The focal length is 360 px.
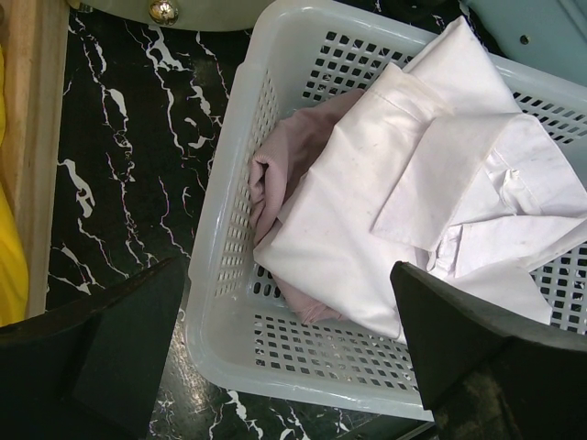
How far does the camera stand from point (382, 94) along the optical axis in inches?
9.80

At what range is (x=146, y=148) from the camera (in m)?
0.317

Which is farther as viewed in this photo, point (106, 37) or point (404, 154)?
point (106, 37)

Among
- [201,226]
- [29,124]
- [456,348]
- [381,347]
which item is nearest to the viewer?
[456,348]

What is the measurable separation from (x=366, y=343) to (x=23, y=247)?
0.279m

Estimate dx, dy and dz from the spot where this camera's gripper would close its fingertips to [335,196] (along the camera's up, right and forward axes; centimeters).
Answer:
(3.9, 3.2, 12.1)

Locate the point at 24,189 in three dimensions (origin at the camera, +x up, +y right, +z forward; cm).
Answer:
(2.5, -19.6, 25.6)

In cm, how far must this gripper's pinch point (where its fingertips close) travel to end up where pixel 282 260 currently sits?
11.7

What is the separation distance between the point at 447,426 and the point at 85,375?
0.311 feet

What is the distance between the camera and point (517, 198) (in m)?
0.303

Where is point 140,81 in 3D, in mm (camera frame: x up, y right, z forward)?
(128, -138, 319)

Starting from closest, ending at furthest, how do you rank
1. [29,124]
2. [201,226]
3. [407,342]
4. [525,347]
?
[525,347] < [407,342] < [201,226] < [29,124]

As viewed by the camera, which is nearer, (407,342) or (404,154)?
(407,342)

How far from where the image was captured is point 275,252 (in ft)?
0.864

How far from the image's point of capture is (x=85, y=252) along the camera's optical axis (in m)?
0.303

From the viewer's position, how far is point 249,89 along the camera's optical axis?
227 millimetres

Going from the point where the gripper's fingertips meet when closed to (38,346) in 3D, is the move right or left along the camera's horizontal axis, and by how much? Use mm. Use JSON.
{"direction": "left", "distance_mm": 43}

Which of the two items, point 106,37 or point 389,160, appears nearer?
point 389,160

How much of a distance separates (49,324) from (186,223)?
248 millimetres

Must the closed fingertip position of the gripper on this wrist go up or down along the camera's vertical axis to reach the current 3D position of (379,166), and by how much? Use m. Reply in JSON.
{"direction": "up", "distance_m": 0.063}

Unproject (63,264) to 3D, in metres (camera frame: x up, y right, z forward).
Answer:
(-0.035, -0.196, 0.300)

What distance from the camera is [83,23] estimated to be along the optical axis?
0.312 metres

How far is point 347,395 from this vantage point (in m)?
0.232

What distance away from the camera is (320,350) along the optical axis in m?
0.277

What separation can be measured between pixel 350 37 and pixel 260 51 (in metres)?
0.071

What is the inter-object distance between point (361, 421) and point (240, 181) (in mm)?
261

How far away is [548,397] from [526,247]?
30.8cm
